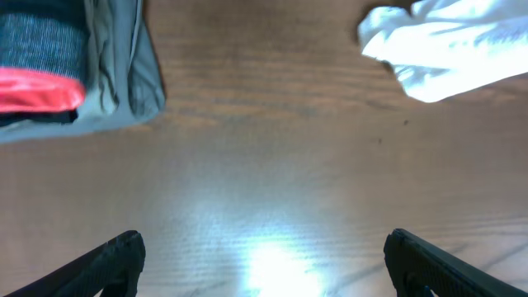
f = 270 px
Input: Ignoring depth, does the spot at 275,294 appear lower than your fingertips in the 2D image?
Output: yes
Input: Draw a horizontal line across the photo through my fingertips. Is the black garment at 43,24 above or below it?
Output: above
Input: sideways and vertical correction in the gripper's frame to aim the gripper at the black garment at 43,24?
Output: 14.8 cm to the left; 6.9 cm up
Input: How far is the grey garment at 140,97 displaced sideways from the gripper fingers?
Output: 12.4 cm to the left
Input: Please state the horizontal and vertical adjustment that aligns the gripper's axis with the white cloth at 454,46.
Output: 19.1 cm to the right; 4.7 cm up
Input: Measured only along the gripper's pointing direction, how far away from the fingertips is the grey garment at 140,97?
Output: roughly 18.7 cm
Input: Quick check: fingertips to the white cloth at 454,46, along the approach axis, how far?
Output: roughly 21.8 cm
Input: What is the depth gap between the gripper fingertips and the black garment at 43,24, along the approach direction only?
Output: roughly 12.3 cm
